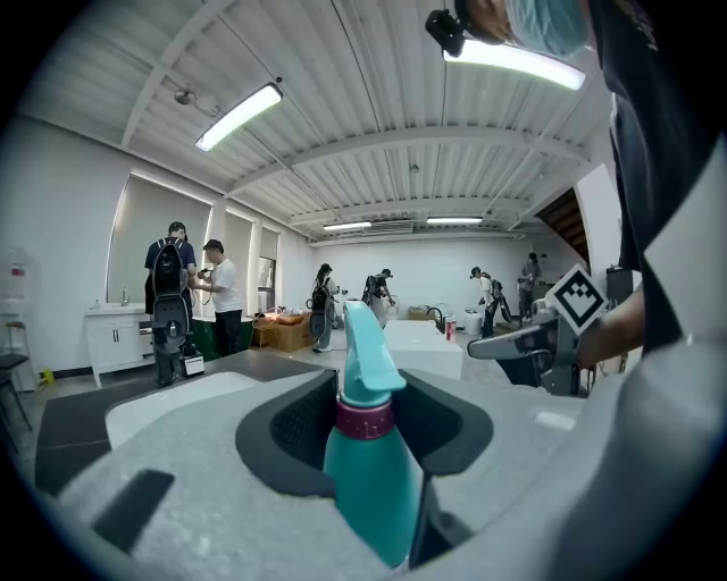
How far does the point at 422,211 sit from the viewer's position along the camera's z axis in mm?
3694

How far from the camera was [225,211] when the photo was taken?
258.0 cm

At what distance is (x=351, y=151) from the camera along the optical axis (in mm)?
1770

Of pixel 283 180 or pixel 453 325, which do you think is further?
pixel 283 180

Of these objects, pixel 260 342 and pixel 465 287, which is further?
pixel 465 287

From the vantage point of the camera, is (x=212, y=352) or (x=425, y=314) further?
(x=425, y=314)

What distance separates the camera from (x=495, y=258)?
3.975m

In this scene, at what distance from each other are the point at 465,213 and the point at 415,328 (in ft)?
10.054

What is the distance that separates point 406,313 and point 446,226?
2645 millimetres

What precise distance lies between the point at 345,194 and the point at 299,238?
7.548ft

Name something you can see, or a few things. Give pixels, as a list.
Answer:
- teal spray bottle [366, 455]

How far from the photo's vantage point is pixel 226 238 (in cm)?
273.4

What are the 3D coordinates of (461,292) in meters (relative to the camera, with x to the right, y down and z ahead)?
(2.626, 0.118, 4.247)

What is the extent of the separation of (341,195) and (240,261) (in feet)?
8.150

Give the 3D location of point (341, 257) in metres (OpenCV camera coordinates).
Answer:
(-0.685, -0.935, 5.108)

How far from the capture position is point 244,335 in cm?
240.6

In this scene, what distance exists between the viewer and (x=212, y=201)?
230.4 centimetres

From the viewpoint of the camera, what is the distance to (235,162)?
190.2 centimetres
